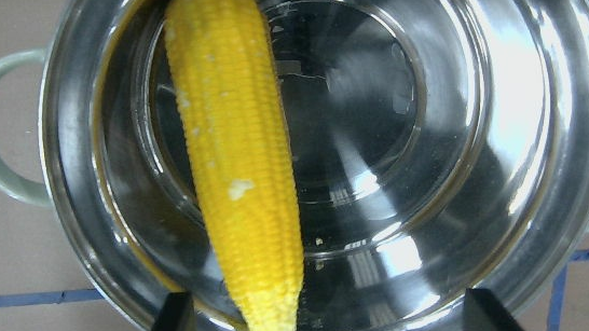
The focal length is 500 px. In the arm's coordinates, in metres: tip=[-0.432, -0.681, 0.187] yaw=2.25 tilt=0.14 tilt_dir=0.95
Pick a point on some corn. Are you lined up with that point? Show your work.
Corn: at (215, 29)
Where the gripper would land: (298, 157)
Error right in the image ≈ -0.038 m
Error up in the image ≈ 0.086 m
Image right, in the arm's axes = (cos(yaw), sin(yaw)) = (cos(2.25), sin(2.25)) = (-0.628, 0.778)
Image up, in the arm's axes = (-sin(yaw), cos(yaw)) = (-0.778, -0.628)
Move = error right * image right + error up * image up = -0.038 * (-0.628, 0.778) + 0.086 * (-0.778, -0.628) = (-0.043, -0.084) m
Goal = tip + move = (-0.432, -0.681) + (-0.043, -0.084) = (-0.475, -0.765) m
Distance to move = sqrt((-0.043)^2 + (-0.084)^2) = 0.094 m
Lined up (within 0.02 m)? 0.094 >= 0.02, so no
